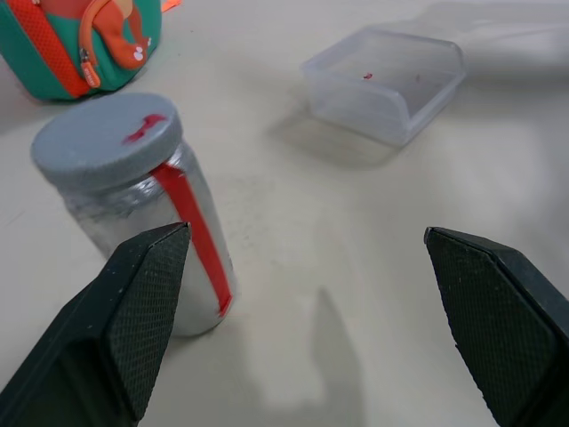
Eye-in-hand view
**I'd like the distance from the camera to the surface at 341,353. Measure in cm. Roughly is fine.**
17 cm

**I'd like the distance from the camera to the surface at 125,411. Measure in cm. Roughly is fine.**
6 cm

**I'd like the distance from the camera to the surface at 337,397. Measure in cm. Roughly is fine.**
15 cm

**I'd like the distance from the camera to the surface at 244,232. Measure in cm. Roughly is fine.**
23 cm

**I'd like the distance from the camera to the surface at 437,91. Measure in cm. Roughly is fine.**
32 cm

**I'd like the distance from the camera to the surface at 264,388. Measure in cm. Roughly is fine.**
16 cm

